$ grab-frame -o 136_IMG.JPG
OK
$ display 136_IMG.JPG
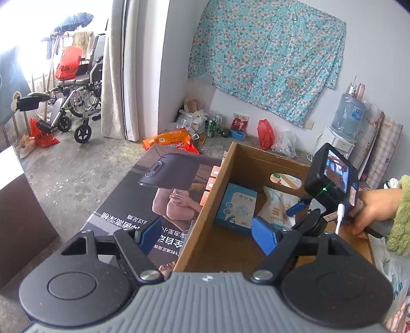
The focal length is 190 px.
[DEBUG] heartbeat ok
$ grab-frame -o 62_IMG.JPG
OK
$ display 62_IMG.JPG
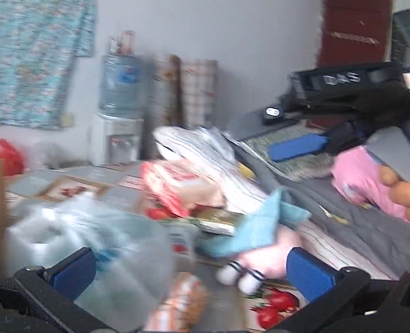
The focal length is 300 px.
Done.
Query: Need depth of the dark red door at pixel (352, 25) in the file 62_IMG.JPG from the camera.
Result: 84.9 inches
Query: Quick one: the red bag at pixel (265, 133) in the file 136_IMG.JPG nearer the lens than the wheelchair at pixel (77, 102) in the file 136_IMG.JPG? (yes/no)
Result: no
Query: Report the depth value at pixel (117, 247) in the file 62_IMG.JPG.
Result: 11.3 inches
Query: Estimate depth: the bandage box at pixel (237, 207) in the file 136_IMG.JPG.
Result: 13.7 inches
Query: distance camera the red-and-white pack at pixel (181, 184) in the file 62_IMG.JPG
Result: 21.2 inches
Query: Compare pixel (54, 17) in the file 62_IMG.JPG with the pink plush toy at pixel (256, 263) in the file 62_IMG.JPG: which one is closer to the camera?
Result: the pink plush toy at pixel (256, 263) in the file 62_IMG.JPG
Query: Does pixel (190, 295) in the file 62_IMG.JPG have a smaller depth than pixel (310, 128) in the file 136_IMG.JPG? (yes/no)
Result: yes
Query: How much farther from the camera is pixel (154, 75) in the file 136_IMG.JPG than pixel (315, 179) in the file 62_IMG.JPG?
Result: 13.7 inches
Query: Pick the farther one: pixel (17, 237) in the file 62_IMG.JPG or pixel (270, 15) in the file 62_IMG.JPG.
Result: pixel (270, 15) in the file 62_IMG.JPG
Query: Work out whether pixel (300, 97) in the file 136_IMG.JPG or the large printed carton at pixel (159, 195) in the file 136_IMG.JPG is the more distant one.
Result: pixel (300, 97) in the file 136_IMG.JPG
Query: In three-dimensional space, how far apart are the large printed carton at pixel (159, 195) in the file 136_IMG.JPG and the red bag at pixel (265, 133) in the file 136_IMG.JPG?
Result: 50.9 inches
